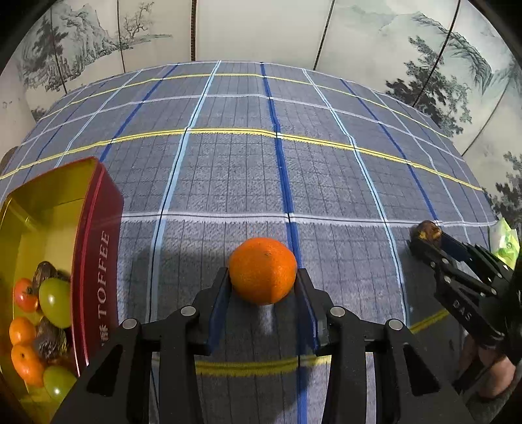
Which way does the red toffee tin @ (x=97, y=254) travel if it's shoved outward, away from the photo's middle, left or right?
Left
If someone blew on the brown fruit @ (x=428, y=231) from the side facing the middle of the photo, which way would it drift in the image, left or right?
Right
